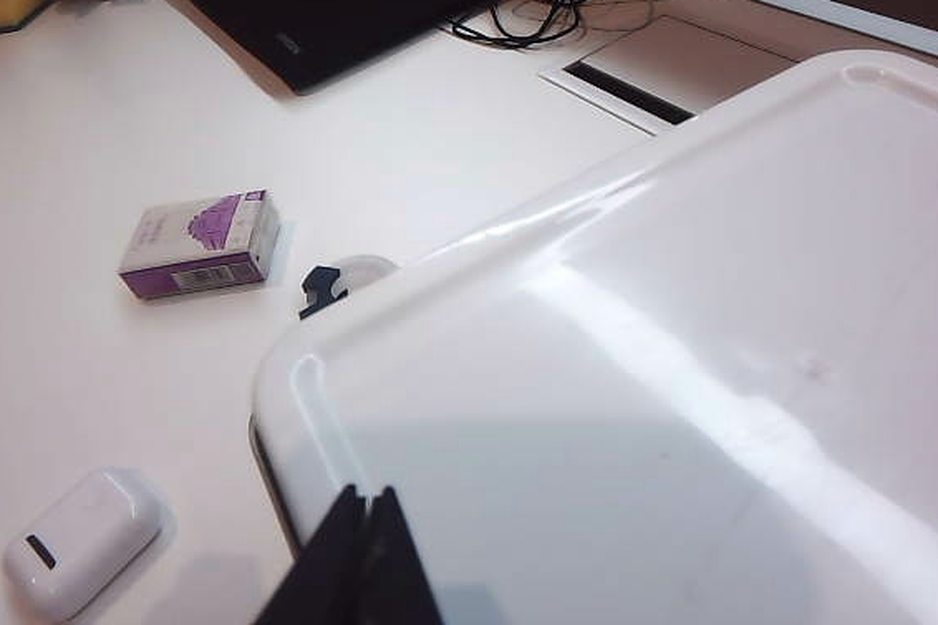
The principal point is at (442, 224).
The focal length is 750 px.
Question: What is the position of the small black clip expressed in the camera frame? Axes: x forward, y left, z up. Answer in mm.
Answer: (377, 63, -30)

